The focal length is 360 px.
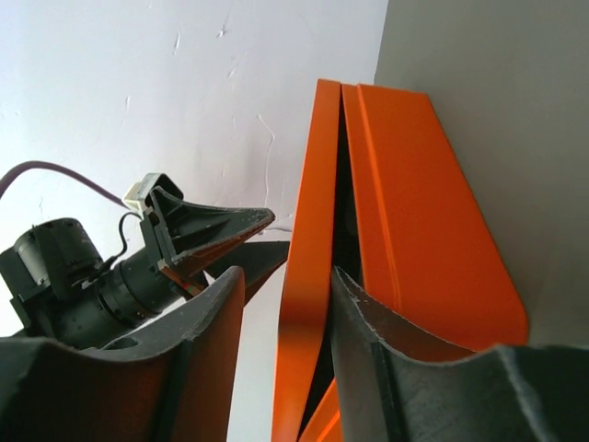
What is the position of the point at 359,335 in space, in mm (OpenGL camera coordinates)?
(15, -25, -82)

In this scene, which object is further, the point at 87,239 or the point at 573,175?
the point at 87,239

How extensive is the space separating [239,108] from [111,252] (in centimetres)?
27.7

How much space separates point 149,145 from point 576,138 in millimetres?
479

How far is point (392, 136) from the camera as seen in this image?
8.06 inches

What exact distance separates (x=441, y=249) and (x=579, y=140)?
5.8cm

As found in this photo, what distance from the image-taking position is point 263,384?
1.885 feet

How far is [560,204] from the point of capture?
120mm

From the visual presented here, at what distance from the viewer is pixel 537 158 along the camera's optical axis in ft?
0.439

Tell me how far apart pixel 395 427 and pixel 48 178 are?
0.570 m

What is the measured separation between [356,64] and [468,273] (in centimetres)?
40.5

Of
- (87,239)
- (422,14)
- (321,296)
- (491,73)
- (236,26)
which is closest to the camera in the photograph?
(321,296)

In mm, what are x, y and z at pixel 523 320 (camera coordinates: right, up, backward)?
(82, -35, -128)

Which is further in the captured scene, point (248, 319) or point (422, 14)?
point (248, 319)

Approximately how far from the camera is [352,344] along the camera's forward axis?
91 mm

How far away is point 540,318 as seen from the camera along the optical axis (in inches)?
4.80

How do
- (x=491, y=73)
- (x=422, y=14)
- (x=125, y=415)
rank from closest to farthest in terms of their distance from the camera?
1. (x=125, y=415)
2. (x=491, y=73)
3. (x=422, y=14)

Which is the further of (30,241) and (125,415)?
(30,241)

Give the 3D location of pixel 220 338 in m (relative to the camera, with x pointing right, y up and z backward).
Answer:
(-0.020, -0.031, -0.097)

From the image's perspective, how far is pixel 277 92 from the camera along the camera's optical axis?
0.479 metres

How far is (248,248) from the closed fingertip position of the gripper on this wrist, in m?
0.189

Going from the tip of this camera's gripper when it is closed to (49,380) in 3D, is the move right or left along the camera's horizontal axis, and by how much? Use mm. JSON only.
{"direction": "left", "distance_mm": 20}

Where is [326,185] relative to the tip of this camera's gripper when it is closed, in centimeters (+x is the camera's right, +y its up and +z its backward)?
(1.9, 3.8, -2.3)

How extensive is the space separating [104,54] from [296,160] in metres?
0.285

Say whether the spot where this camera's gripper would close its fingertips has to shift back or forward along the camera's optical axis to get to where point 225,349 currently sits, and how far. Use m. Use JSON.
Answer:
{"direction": "back", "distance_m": 0.046}

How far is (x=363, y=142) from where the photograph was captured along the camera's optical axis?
7.82 inches

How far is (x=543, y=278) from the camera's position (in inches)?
4.86
